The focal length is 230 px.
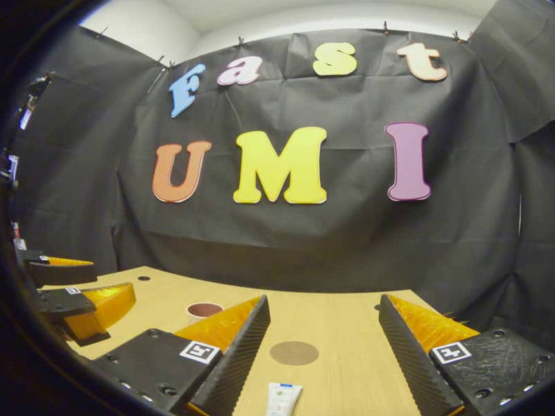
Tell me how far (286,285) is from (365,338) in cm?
40.7

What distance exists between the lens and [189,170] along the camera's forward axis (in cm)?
94.7

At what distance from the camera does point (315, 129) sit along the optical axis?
0.802 metres

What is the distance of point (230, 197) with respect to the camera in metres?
0.866

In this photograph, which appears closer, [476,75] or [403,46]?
[476,75]

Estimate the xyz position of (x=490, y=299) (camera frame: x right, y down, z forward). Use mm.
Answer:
(748, 414, 462)

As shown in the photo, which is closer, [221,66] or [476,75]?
[476,75]

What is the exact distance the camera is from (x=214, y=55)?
107.6cm

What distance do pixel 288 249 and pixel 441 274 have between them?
55.2 centimetres

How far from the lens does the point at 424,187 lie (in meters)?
0.610

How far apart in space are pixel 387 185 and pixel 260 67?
0.930 meters

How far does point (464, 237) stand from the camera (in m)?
0.542

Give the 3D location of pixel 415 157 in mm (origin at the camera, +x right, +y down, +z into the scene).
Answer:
(461, -199, 628)

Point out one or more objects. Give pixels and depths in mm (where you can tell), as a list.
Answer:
- toothpaste tube (282,406)
- round brown coaster (294,353): 358 mm

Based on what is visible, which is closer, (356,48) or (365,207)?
(365,207)

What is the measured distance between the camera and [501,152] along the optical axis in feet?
1.570

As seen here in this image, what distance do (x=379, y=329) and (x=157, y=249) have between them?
955mm

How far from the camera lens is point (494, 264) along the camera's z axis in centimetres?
46.9
